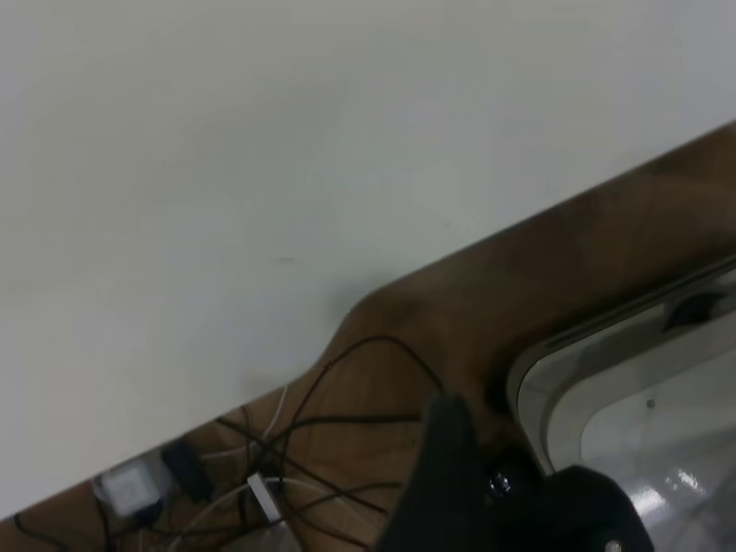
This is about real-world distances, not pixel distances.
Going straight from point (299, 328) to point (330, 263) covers 4 cm.
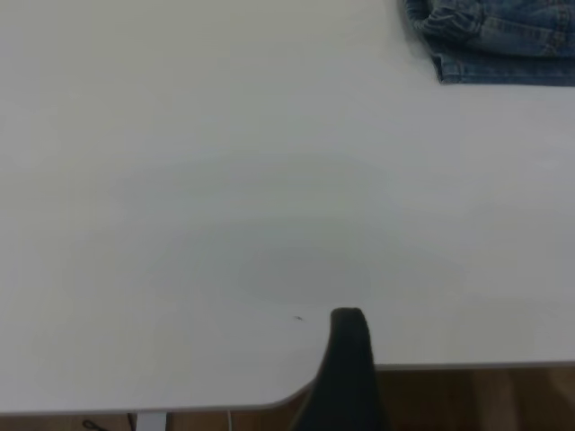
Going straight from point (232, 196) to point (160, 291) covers 9 cm.
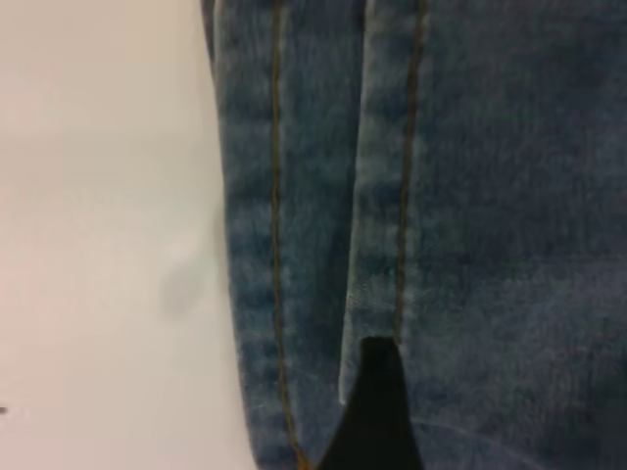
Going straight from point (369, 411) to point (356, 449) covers 1 cm.
